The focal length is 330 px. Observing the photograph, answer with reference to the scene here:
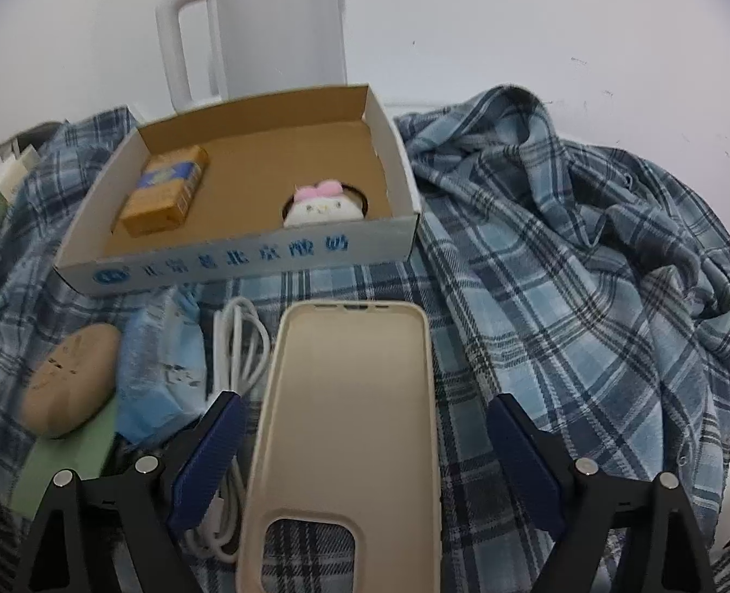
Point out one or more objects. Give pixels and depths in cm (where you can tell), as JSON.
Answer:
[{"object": "beige phone case", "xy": [349, 446], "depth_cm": 12.5}, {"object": "white cable", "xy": [239, 344]}, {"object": "yellow cigarette pack", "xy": [164, 188], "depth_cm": 21.1}, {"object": "shallow cardboard box", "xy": [234, 262], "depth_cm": 17.5}, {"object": "plush hair tie", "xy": [324, 205]}, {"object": "blue packet", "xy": [160, 365], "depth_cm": 12.0}]

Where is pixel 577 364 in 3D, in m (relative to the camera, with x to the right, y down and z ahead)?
(0.110, 0.034, 0.144)

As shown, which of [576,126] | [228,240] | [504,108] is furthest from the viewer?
[576,126]

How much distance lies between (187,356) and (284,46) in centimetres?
29.2

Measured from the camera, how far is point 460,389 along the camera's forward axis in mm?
142

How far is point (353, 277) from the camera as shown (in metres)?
0.190

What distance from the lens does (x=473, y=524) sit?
0.102 m

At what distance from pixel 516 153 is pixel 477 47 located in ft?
0.920

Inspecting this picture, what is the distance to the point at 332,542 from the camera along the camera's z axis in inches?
3.98

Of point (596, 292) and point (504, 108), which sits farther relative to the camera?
point (504, 108)

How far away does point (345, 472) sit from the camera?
11.8cm

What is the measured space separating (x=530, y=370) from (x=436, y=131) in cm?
19.0

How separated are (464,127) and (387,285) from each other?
0.146 meters

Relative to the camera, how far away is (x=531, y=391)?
0.129 m

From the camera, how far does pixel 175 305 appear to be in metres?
0.141

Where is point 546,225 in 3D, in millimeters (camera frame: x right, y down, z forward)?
(132, -53, 213)

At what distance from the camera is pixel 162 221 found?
0.208 meters

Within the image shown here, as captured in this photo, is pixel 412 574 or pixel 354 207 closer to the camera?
pixel 412 574
